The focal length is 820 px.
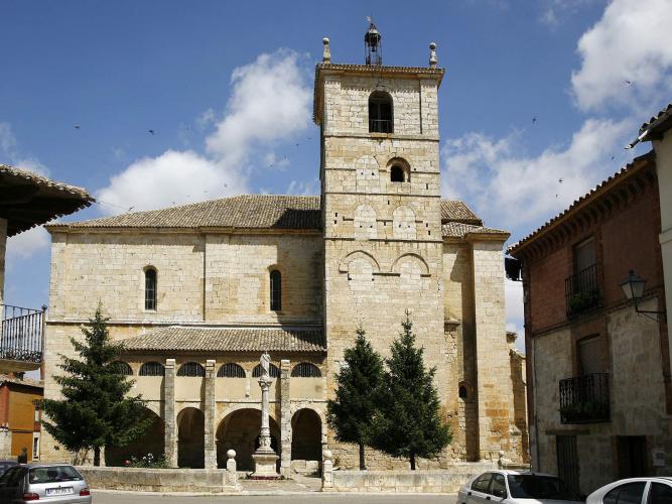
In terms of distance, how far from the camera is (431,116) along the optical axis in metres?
40.5

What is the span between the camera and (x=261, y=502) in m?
22.5

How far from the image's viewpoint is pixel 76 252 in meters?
40.6

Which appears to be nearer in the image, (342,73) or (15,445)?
(342,73)

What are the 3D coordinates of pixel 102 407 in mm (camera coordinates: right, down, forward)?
(-8746, 5824, 30594)

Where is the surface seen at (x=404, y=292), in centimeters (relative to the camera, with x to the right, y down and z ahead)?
(323, 193, 3884)

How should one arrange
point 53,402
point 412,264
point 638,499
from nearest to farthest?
point 638,499
point 53,402
point 412,264

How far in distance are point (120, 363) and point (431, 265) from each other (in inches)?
590

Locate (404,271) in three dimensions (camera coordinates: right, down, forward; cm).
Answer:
(325, 93, 3903)

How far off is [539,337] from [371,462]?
17.8 m

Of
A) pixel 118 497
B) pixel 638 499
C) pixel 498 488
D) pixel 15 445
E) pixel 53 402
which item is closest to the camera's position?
pixel 638 499

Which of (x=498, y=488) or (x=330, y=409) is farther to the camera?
(x=330, y=409)

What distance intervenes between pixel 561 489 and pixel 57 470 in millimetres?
9495

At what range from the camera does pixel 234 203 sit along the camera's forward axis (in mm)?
45163

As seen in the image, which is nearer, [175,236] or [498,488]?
[498,488]

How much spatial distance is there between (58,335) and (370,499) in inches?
869

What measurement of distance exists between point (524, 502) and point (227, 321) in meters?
28.5

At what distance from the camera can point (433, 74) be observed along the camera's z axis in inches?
1597

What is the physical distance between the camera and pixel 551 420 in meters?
19.9

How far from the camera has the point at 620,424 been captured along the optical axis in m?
16.7

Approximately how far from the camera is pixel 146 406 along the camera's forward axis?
35400mm

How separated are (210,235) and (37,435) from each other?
23765 mm

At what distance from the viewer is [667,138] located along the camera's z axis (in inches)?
588
